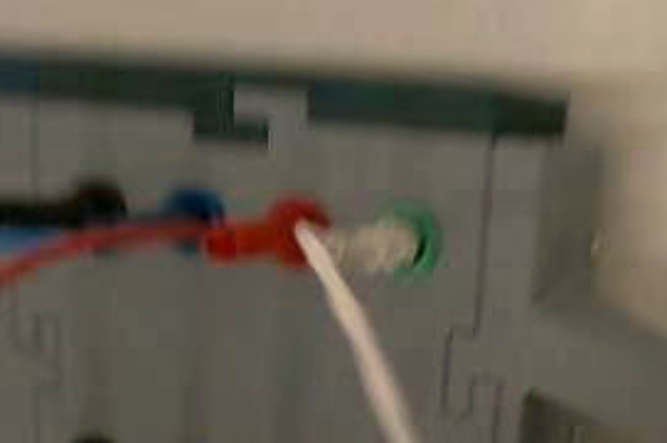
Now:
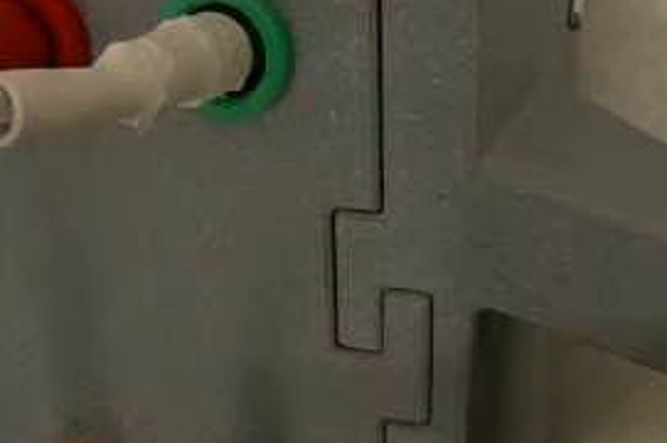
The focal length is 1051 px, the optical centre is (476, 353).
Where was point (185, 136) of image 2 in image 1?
[374, 287]
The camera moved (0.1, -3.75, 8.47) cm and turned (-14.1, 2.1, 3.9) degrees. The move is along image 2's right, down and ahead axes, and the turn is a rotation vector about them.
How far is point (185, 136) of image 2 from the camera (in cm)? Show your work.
Same point in image 1: (374, 287)
Lens distortion: small
With the camera's turn undone = (374, 287) rotated by (14.1, -2.1, -3.9) degrees = (315, 26)
Shift in x = 315 - 185 = 130 px
Pixels from centre = 315 - 476 = -161 px
Depth = (focal length * move right - pixels from centre * move ahead) / shift = (1051 * 0.1 - (-161) * 8.47) / 130 = (105.1 - (-1363.67)) / 130 = 1468.77 / 130 = 11.3 cm
